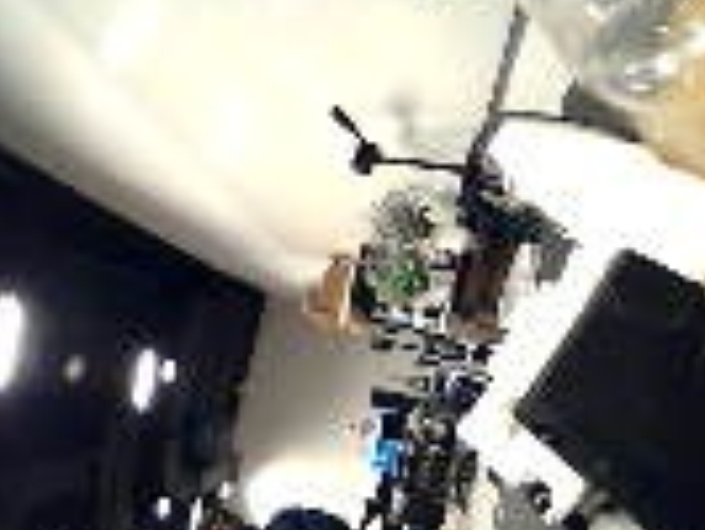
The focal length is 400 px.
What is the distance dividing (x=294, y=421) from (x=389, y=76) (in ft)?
20.715

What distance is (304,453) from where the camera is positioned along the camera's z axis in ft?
20.430

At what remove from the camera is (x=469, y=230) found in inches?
62.76

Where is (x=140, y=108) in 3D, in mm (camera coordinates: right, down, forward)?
(-890, -655, 1584)

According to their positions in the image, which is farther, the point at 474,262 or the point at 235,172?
the point at 235,172

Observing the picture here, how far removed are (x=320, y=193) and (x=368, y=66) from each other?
0.996 meters

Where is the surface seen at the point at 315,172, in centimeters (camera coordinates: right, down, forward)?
(-16.5, -40.3, 177.6)

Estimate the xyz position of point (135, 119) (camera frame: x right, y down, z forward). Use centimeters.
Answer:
(-96.8, -64.9, 168.5)

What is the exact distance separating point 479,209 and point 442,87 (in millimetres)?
595

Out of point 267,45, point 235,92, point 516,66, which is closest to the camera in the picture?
point 516,66

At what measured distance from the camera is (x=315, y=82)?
1161 millimetres

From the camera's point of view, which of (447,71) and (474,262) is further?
(474,262)

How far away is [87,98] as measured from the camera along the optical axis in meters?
1.573

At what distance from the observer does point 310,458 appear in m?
6.171

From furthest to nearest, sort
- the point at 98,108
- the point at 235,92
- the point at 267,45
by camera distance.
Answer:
1. the point at 98,108
2. the point at 235,92
3. the point at 267,45

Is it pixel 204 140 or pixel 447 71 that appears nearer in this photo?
pixel 447 71

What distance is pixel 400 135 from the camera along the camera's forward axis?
1.310m

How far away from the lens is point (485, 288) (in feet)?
4.944

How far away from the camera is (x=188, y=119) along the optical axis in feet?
5.206

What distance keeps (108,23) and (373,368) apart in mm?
6053

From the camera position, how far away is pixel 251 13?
0.940 m

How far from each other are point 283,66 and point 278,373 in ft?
20.528

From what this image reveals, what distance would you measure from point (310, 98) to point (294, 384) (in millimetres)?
6045
